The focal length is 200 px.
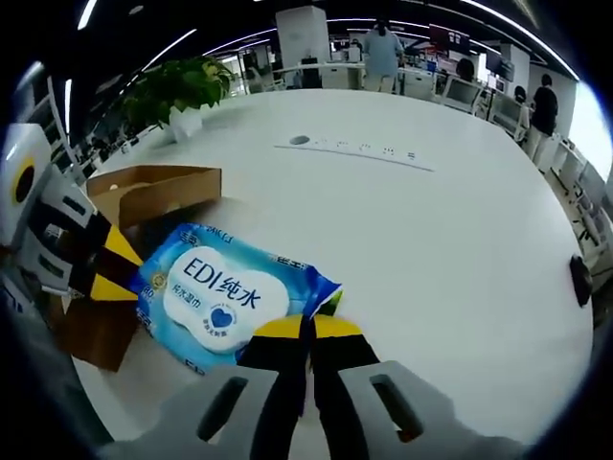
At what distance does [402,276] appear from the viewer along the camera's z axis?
168 millimetres

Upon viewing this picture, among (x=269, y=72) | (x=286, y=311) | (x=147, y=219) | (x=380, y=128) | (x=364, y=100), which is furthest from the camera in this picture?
(x=269, y=72)

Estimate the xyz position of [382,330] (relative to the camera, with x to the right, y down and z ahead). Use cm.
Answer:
(6.1, 8.3, 14.0)

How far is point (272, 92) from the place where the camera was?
32.32 inches

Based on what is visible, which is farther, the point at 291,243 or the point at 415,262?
the point at 291,243

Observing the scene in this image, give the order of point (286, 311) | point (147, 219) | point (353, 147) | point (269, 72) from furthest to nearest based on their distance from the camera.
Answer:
point (269, 72) > point (353, 147) > point (147, 219) > point (286, 311)

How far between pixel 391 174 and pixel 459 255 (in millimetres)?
151

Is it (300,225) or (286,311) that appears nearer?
(286,311)

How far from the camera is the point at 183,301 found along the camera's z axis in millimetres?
125

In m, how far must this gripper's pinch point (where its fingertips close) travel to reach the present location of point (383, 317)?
0.058

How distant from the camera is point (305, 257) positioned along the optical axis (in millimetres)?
196

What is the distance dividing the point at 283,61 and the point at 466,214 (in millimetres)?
5715

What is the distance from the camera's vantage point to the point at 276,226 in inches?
8.89

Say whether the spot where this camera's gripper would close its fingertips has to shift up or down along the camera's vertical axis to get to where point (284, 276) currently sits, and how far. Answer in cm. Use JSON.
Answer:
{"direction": "up", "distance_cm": 1.9}

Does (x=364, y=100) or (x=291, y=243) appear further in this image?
(x=364, y=100)

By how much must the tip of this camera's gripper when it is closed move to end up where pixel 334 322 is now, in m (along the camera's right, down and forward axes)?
(0.003, -0.006, -0.033)

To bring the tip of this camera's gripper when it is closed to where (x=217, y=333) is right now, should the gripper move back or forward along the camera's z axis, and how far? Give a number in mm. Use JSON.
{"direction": "back", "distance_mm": 20}

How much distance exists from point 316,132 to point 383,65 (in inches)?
89.85

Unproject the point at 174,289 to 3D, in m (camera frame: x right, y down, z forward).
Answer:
(-0.107, 0.051, 0.132)

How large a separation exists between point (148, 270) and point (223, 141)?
0.394 m

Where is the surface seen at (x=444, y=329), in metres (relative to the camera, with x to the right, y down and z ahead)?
(0.118, 0.088, 0.127)

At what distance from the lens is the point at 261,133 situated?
0.427m

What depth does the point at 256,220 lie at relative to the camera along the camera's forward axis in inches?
9.27

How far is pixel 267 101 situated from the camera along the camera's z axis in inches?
26.88

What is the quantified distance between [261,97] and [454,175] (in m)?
0.857

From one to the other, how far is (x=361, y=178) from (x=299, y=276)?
0.182 m

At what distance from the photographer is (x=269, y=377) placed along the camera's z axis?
5.3 centimetres
